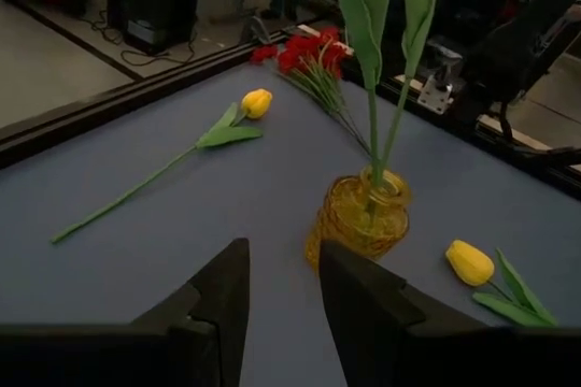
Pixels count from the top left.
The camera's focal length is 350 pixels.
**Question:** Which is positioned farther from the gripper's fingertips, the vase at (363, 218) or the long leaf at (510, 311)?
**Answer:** The long leaf

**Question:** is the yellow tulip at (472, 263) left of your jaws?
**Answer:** No

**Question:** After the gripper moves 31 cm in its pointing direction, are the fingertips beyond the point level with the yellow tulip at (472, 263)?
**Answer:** Yes

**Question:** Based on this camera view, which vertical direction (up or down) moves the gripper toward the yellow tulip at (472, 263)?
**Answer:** Down

